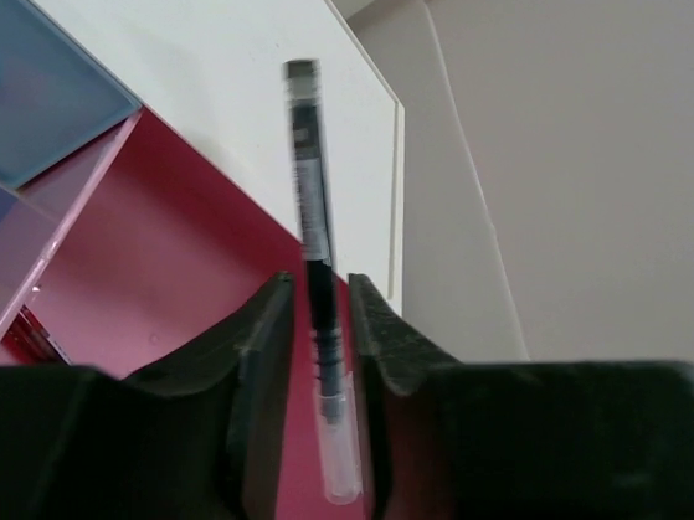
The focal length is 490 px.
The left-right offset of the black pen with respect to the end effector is 0.4cm right.
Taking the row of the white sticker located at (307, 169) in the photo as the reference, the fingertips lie below it.
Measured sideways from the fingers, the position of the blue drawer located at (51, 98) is 7.9cm left.
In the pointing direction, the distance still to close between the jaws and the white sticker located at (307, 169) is 2.2cm.
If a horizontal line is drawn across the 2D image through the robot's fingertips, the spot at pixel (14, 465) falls below it.
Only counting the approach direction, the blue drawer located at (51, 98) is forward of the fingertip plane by 3.8cm.
